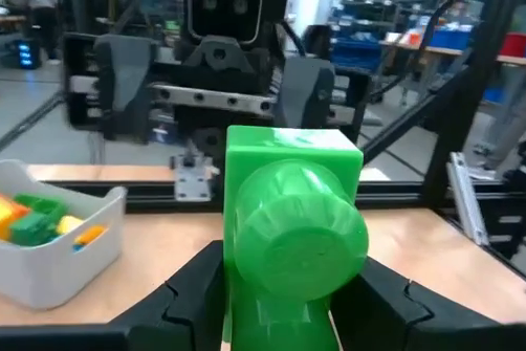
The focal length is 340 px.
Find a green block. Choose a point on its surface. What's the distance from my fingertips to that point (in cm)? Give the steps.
Where the fingertips would meet: at (272, 251), depth ≈ 11.0 cm
Green block: at (294, 225), depth ≈ 6.7 cm
Ahead = object depth - fingertip depth = 6.7 - 11.0 = -4.3 cm
Right of the fingertips ≈ 0.1 cm
Down from the fingertips ≈ -1.2 cm
Distance = √(ahead² + right² + down²) = √((-4.3)² + 0.1² + (-1.2)²) = 4.5 cm
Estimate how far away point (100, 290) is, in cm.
35.8
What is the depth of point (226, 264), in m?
0.09
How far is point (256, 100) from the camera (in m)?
0.20
